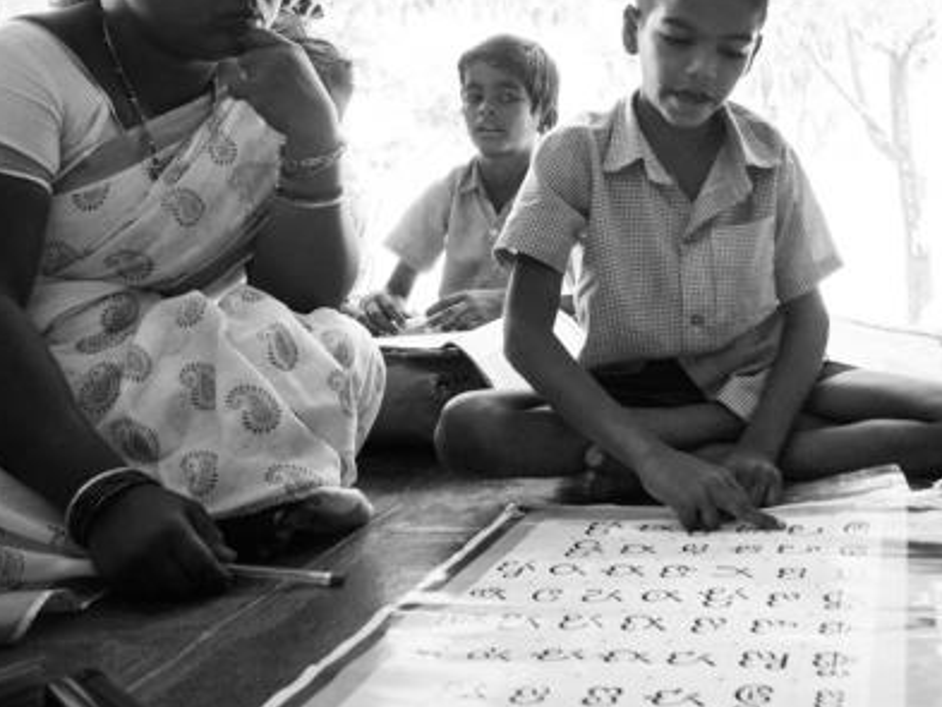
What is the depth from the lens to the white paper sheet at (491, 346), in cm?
259.4
